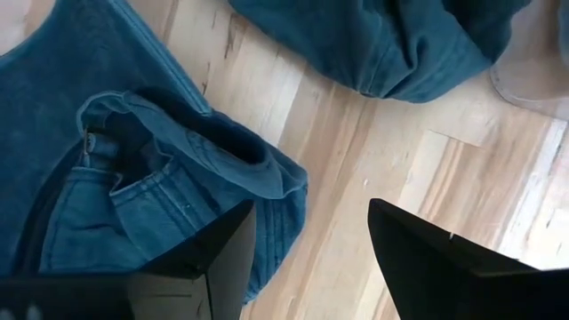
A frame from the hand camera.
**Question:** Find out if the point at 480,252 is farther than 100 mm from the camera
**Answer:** nope

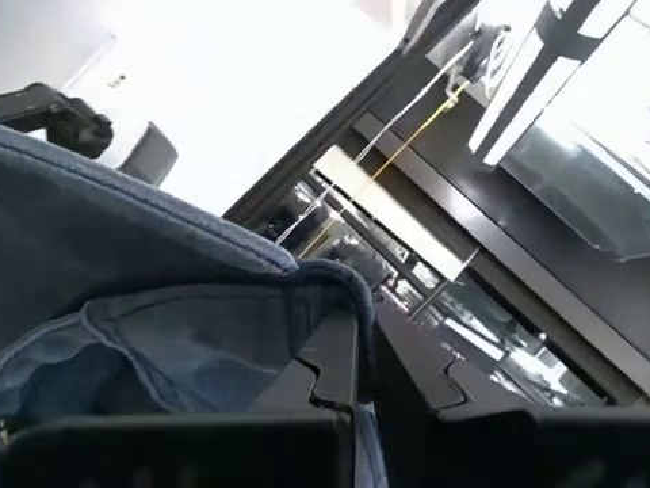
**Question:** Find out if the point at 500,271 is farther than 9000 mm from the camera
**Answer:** nope

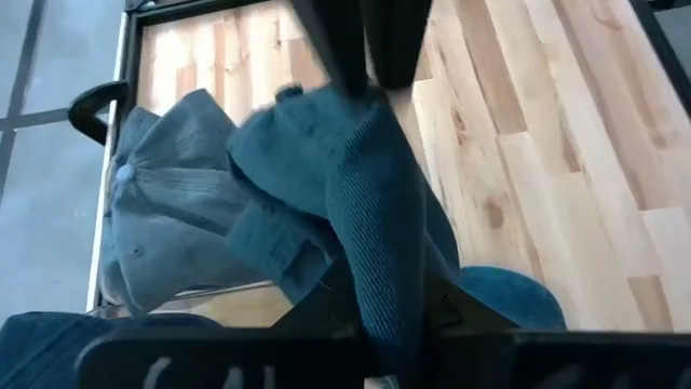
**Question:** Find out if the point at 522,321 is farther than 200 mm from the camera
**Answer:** yep

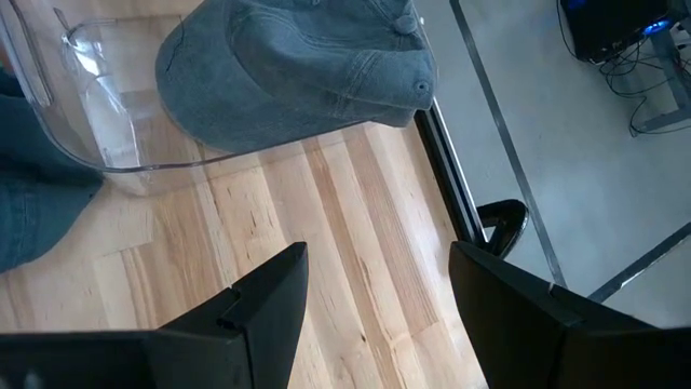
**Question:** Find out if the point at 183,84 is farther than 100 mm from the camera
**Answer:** yep

